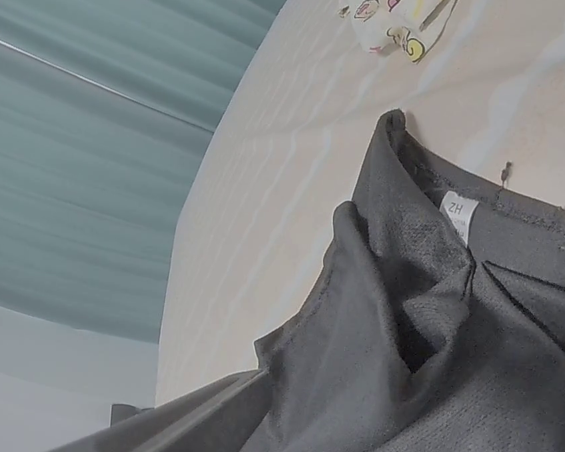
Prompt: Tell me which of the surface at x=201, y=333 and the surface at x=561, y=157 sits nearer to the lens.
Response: the surface at x=561, y=157

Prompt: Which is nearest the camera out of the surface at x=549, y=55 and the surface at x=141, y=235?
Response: the surface at x=549, y=55

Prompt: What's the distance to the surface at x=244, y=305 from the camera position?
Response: approximately 0.373m

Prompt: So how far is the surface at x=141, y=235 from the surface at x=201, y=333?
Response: approximately 1.595m

